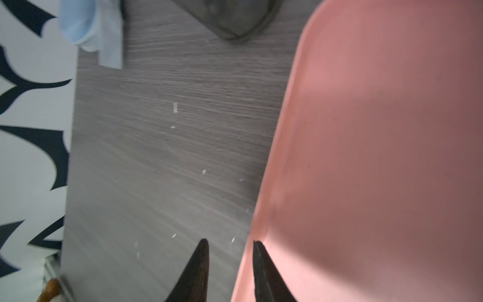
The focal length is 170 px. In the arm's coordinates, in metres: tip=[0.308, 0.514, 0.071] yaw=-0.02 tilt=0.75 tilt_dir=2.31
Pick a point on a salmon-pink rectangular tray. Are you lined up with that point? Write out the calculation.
Salmon-pink rectangular tray: at (368, 222)
Spot straight below the gripper: (251, 231)
Gap right in the image ≈ 0.066 m
Gap up in the image ≈ 0.013 m
Image right, in the arm's axes = (cos(yaw), sin(yaw)) = (cos(-0.02), sin(-0.02)) = (1.000, -0.020)
Image up, in the arm's axes = (-sin(yaw), cos(yaw)) = (0.020, 1.000)
Move = gap right × image right + gap up × image up = 0.066 × (1.000, -0.020) + 0.013 × (0.020, 1.000) = (0.066, 0.012) m
Goal = tip + move = (0.308, 0.514) + (0.066, 0.012) = (0.374, 0.526) m
Distance to move = √(0.066² + 0.012²) = 0.067 m
Lined up (within 0.02 m)? 0.067 ≥ 0.02, so no
